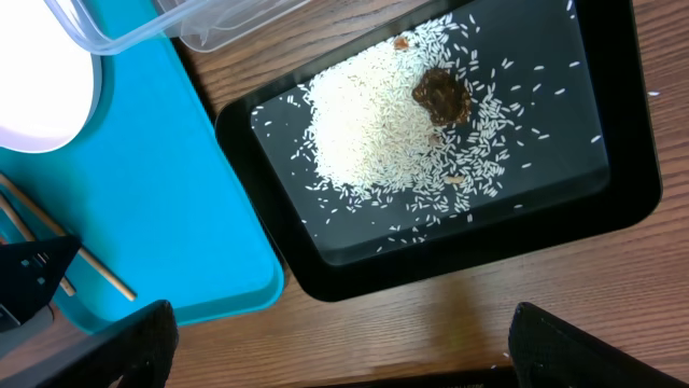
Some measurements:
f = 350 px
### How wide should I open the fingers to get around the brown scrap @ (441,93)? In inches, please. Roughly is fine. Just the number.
1

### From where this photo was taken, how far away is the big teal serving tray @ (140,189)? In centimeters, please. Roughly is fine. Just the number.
34

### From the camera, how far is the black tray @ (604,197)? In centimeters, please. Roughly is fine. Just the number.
26

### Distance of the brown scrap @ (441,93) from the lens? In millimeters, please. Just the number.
238

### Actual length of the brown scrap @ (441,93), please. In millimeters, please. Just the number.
46

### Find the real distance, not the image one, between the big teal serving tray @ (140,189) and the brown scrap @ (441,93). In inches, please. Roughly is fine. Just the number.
12

